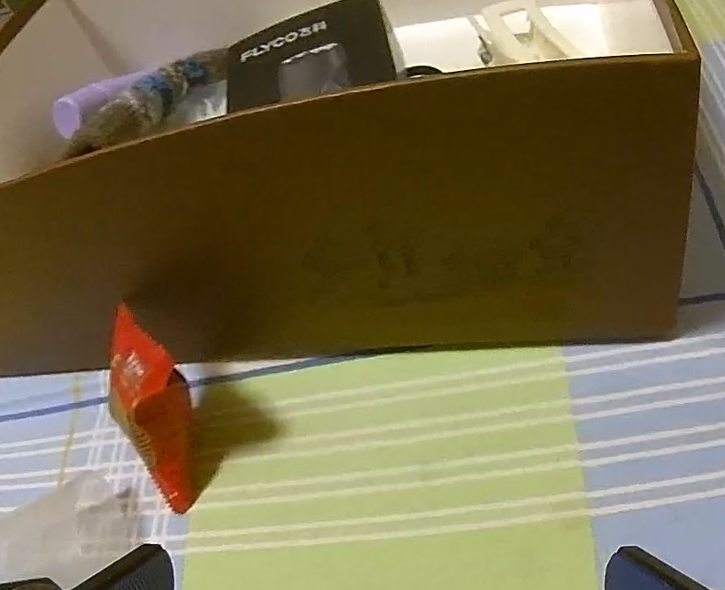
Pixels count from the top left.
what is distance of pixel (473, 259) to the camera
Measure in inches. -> I'd say 8.0 in.
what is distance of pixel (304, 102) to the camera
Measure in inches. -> I'd say 6.4 in.
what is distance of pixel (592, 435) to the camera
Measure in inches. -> I'd say 8.3 in.
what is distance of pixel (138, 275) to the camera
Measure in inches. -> I'd say 9.1 in.
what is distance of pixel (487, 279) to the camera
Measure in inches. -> I'd say 8.3 in.
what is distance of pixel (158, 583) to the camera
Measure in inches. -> I'd say 4.4 in.
